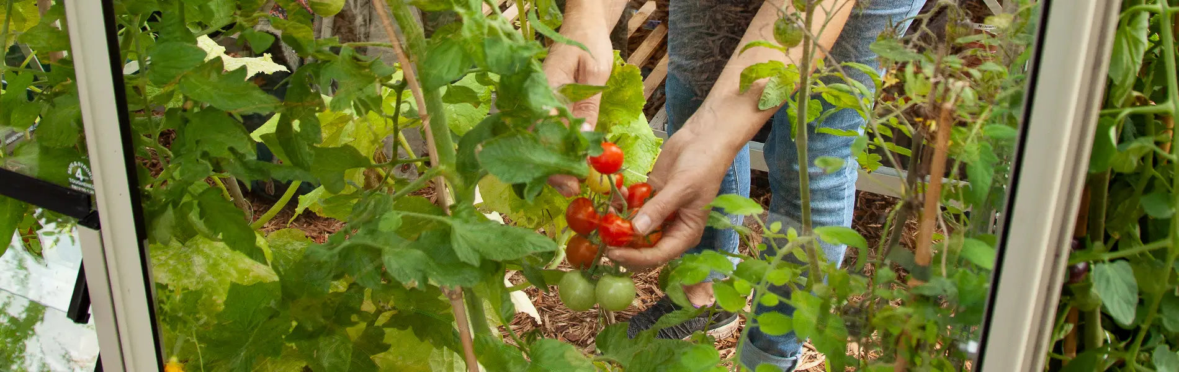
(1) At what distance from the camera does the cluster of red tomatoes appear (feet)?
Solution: 4.1 ft.
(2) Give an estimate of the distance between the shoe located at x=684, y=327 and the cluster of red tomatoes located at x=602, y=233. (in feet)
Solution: 1.0 ft.
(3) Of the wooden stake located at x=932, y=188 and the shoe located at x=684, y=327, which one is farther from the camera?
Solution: The shoe.
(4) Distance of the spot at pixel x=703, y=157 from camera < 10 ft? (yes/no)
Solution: Yes.
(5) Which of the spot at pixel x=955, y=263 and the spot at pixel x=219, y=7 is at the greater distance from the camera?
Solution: The spot at pixel x=219, y=7.
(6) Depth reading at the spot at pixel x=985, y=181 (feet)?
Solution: 3.3 ft.
